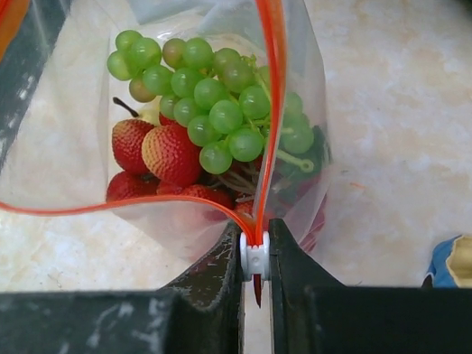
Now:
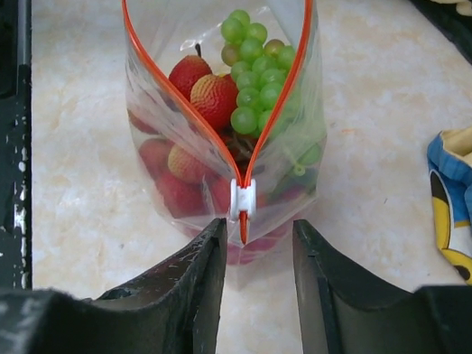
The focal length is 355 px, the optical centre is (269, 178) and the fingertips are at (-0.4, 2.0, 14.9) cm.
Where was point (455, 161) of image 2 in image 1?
[450, 283]
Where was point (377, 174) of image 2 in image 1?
[365, 249]
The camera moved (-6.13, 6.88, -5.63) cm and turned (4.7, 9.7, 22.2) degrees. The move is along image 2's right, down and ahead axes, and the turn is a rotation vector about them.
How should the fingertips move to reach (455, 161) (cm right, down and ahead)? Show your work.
In image 1: (450, 283)
Lens distortion: small
With the camera's turn undone = (450, 283) rotated by (-4.7, -9.7, -22.2) degrees = (413, 244)
Parallax in y = 244 − 161 = 83 px
Pixels from centre = 244 − 178 = 66 px
Depth = (focal length × move down − pixels from centre × move ahead) / parallax = (355 × 6.88 − 66 × (-5.63)) / 83 = (2442.4 − (-371.58)) / 83 = 2813.98 / 83 = 33.9 cm
Right of the camera = (x − centre x) × depth / focal length = (455 − 269) × 33.9 / 355 = 17.8 cm
Down from the camera = (y − centre y) × depth / focal length = (161 − 178) × 33.9 / 355 = -1.6 cm
Offset = (right, down, depth) − fingertips = (17.8, -1.6, 33.9) − (-0.4, 2.0, 14.9) = (18.2, -3.6, 19.0) cm
Is that point where the fingertips would close? no
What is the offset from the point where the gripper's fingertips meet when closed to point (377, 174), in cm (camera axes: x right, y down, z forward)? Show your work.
In image 1: (365, 249)
Lens distortion: small
With the camera's turn undone = (365, 249) rotated by (-4.7, -9.7, -22.2) degrees = (330, 246)
Parallax in y = 246 − 174 = 72 px
Pixels from centre = 246 − 178 = 68 px
Depth = (focal length × move down − pixels from centre × move ahead) / parallax = (355 × 6.88 − 68 × (-5.63)) / 72 = (2442.4 − (-382.84)) / 72 = 2825.24 / 72 = 39.2 cm
Right of the camera = (x − centre x) × depth / focal length = (377 − 269) × 39.2 / 355 = 11.9 cm
Down from the camera = (y − centre y) × depth / focal length = (174 − 178) × 39.2 / 355 = -0.4 cm
Offset = (right, down, depth) − fingertips = (11.9, -0.4, 39.2) − (-0.4, 2.0, 14.9) = (12.3, -2.4, 24.3) cm
Is that point where the fingertips would close? no
